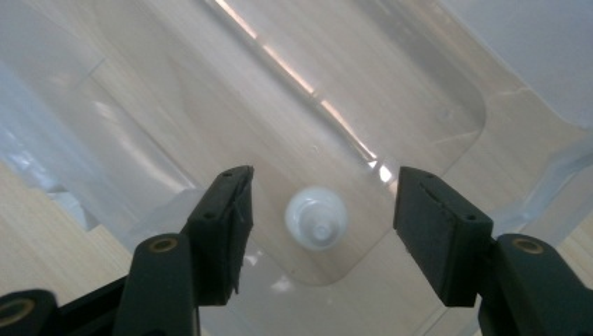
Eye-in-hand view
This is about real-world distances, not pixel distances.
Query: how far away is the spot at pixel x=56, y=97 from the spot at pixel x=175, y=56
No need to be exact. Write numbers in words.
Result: three inches
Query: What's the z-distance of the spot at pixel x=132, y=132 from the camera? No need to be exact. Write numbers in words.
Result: eight inches
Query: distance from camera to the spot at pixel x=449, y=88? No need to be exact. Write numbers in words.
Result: eight inches
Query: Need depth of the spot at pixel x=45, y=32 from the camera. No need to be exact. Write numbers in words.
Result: eight inches
